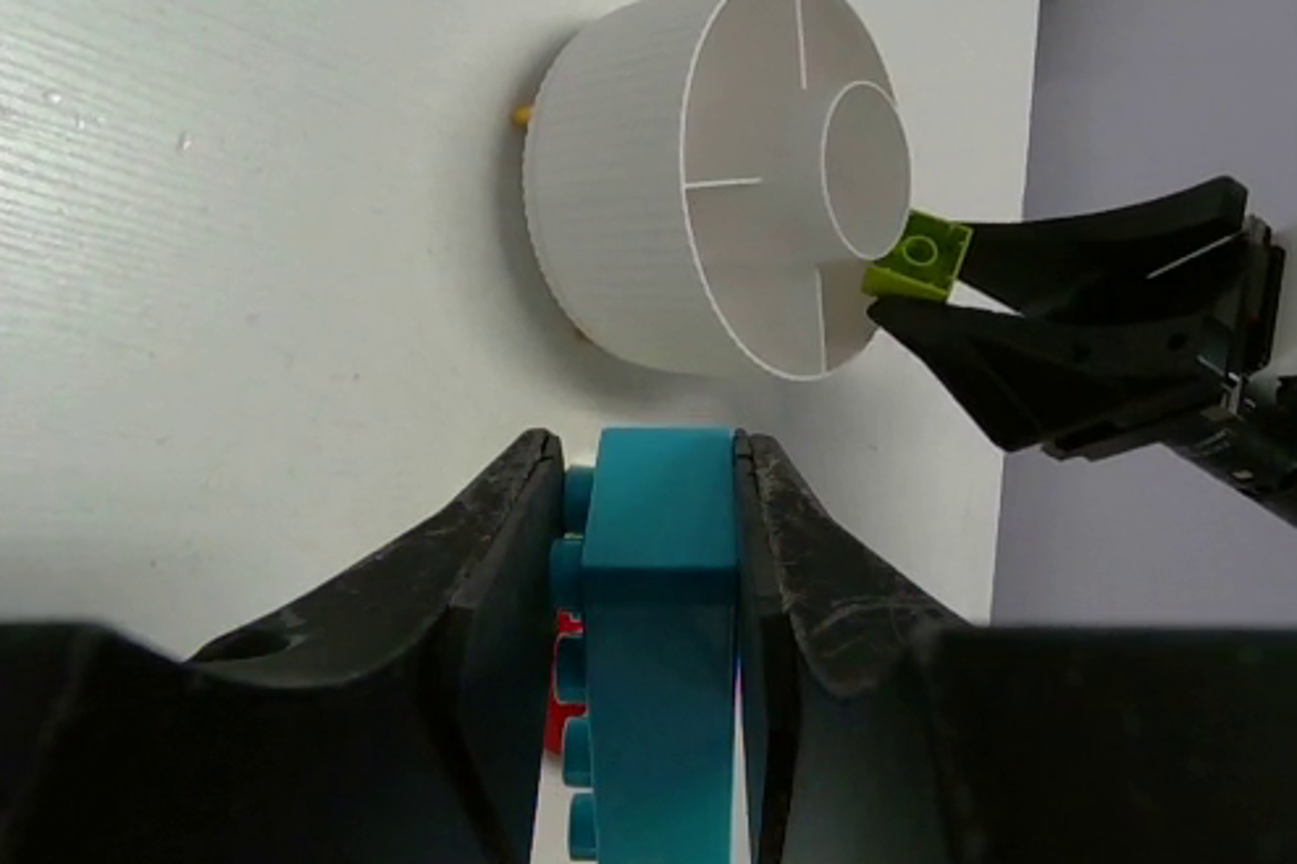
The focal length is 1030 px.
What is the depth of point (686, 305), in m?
0.338
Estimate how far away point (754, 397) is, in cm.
51.0
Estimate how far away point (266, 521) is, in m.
0.316
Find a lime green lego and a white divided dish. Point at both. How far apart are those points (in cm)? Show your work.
Lime green lego: pixel (925, 266), depth: about 38.6 cm
White divided dish: pixel (715, 140), depth: about 36.4 cm
Difference in the image plane: about 9.0 cm
Depth difference = 38.6 - 36.4 = 2.2 cm
Distance = sqrt(difference in the image plane^2 + depth difference^2) = sqrt(9.0^2 + 2.2^2) = 9.3 cm
